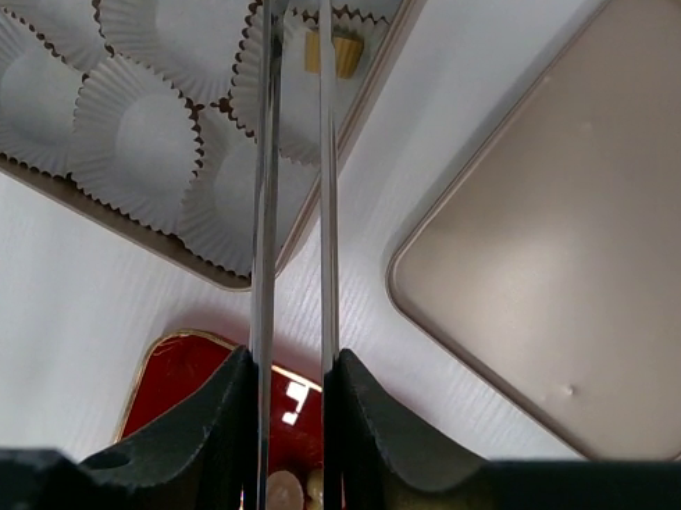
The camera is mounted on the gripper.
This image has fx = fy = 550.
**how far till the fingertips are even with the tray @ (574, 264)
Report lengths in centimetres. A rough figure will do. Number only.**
10

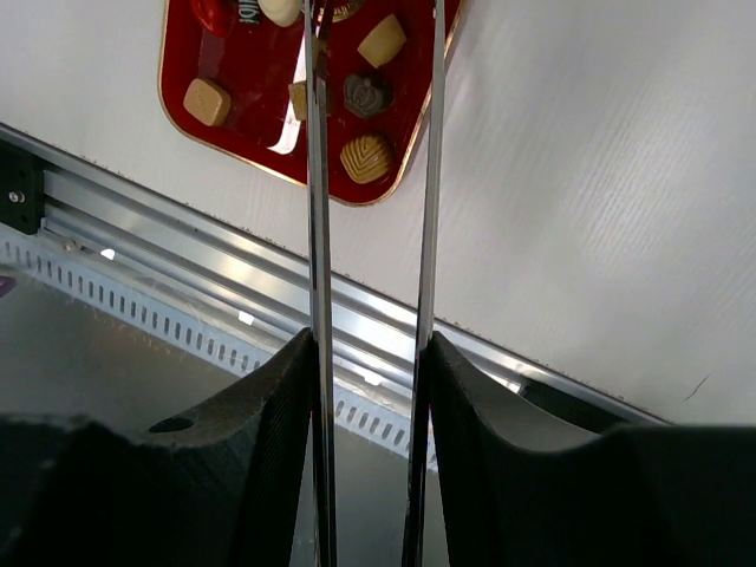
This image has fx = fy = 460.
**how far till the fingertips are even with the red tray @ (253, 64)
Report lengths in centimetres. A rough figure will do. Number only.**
21

